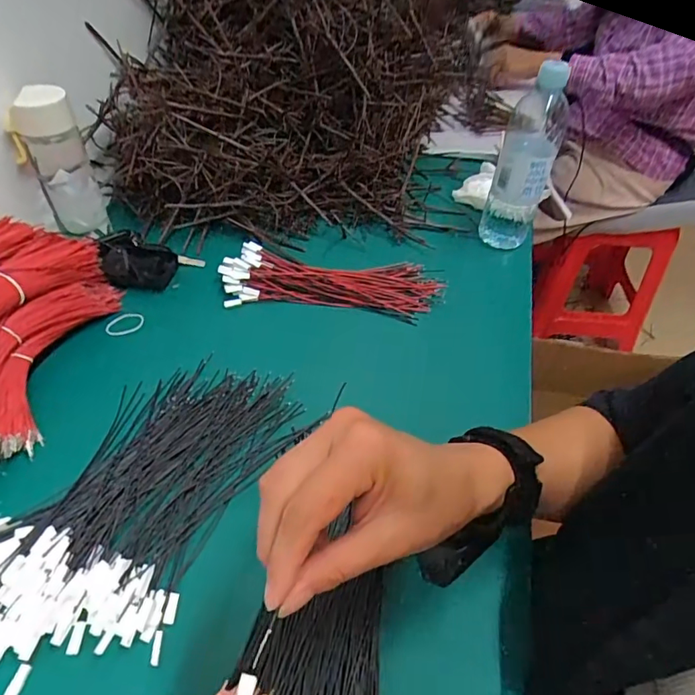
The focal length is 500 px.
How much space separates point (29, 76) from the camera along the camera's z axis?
2.693 ft

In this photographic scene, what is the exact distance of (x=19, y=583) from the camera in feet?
1.14

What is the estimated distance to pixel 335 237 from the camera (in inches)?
26.84

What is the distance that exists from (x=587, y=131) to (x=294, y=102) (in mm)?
813

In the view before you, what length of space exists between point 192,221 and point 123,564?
44.0 cm

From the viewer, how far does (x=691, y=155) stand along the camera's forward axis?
4.108ft

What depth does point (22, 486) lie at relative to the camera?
1.419ft

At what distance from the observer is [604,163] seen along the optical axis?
4.058 feet

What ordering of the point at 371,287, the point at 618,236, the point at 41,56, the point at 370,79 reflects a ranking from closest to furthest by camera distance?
the point at 371,287
the point at 370,79
the point at 41,56
the point at 618,236

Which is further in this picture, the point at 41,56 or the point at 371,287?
the point at 41,56

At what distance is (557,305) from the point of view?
5.025 feet

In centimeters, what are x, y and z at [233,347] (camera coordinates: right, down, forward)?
(-13.8, 0.0, 61.1)

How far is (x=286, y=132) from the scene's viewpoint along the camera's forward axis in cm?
67.7

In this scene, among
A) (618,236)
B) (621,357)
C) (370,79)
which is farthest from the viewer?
(618,236)

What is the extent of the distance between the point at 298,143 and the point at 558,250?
0.95 metres

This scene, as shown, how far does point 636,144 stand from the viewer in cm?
122.6

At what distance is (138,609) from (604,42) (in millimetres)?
1559

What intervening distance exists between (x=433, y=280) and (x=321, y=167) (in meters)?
0.23

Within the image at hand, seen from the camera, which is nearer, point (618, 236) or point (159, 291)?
point (159, 291)

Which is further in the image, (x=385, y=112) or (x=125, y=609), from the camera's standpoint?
(x=385, y=112)

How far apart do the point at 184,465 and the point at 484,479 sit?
26.7 centimetres

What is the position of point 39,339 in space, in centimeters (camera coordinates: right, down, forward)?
(-30.2, -0.8, 49.6)

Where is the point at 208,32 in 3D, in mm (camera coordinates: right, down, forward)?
(-188, -428, 685)
